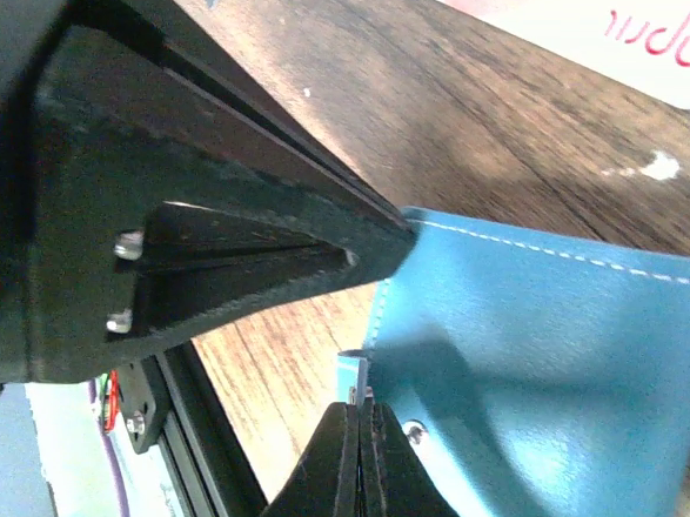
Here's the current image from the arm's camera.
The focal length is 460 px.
**Question:** Verify: the spot at [313, 155] has smaller depth from the camera than the spot at [660, 287].
[A] No [B] Yes
**Answer:** [A] No

**Question:** From this vantage point, how far off is the spot at [357, 279]?
[A] 11.2 cm [B] 2.6 cm [C] 1.2 cm [D] 5.4 cm
**Answer:** [A] 11.2 cm

**Question:** Checking: how far is the spot at [529, 183] from the spot at [522, 119]?
**Answer:** 1.5 cm

**Question:** How distant is the spot at [167, 296] from the spot at [660, 287]?
[A] 67.7 cm [B] 18.0 cm [C] 34.9 cm [D] 9.3 cm
**Answer:** [D] 9.3 cm

**Question:** How far does the spot at [522, 119] lie from the point of view of this shot?
[A] 17.1 cm [B] 28.5 cm [C] 10.3 cm
**Answer:** [C] 10.3 cm

**Question:** camera to the spot at [167, 296] distance pls
[A] 3.1 cm [B] 5.6 cm [C] 10.0 cm [D] 17.8 cm
**Answer:** [C] 10.0 cm

**Question:** distance camera the spot at [386, 288]
[A] 11.7 cm [B] 25.2 cm [C] 117.9 cm [D] 54.5 cm
**Answer:** [A] 11.7 cm

